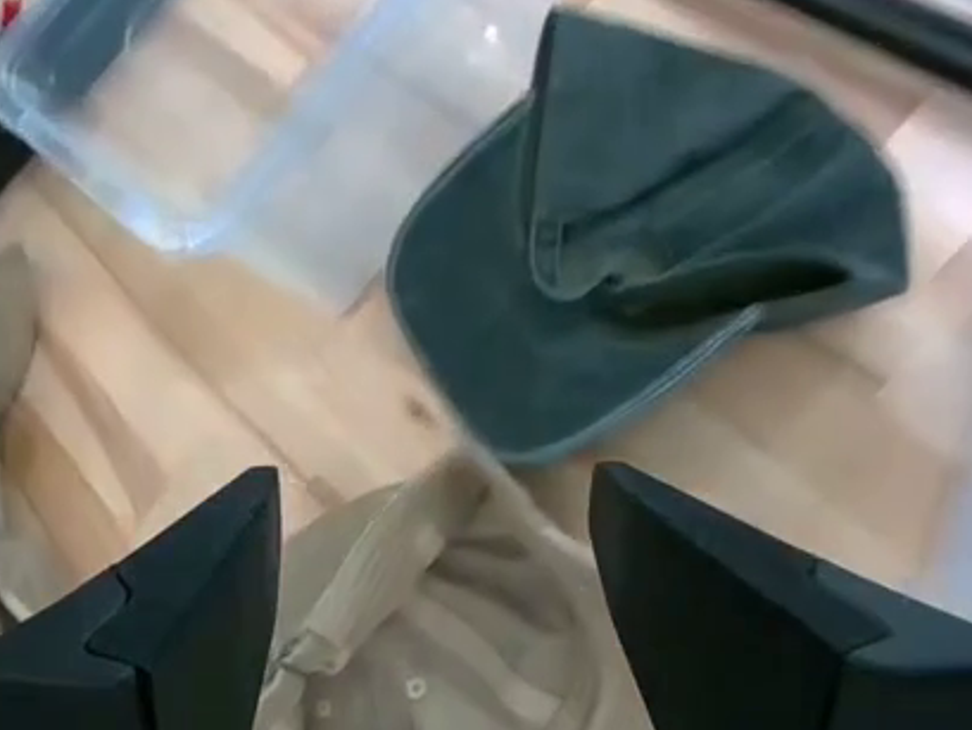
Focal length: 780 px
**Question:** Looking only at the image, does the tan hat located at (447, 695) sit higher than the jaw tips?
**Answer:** no

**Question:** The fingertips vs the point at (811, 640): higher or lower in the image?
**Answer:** higher

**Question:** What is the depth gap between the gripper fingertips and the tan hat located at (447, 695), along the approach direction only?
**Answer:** 187mm

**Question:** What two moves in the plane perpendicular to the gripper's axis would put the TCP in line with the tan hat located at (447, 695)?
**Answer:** 21mm right; 208mm down

